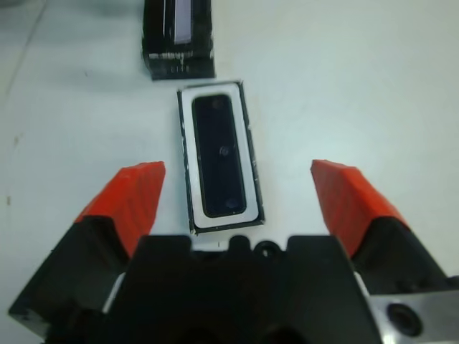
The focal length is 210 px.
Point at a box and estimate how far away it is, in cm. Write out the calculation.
Location: (188, 165)
Endpoints: (206, 84), (227, 228)
Span in pixels = sqrt((227 - 206)**2 + (228 - 84)**2) = 146 px
Actual span ~ 10.3 cm
Distance from the camera = focal length * actual span / span in pixels = 210 * 10.3 / 146 = 14.8 cm
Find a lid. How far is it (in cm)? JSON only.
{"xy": [178, 39], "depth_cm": 15.6}
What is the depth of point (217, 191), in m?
0.140
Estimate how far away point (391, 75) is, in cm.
18.7
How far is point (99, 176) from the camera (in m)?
0.158
